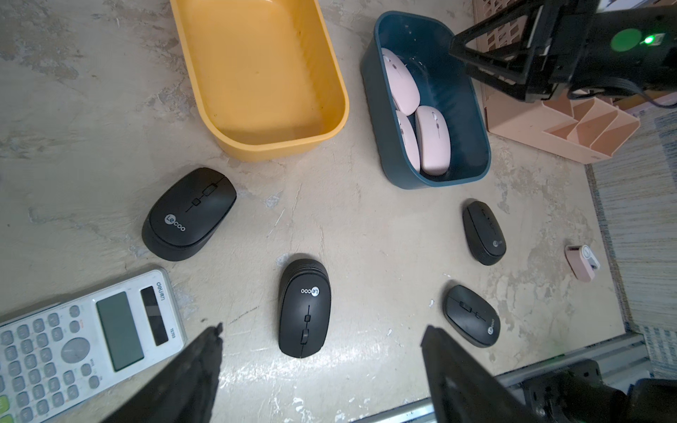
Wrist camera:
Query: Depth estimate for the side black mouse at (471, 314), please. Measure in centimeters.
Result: 33.5
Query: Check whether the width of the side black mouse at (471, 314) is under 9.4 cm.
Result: yes
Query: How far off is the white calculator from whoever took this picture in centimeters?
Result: 19.6
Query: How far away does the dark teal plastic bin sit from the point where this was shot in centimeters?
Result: 37.2
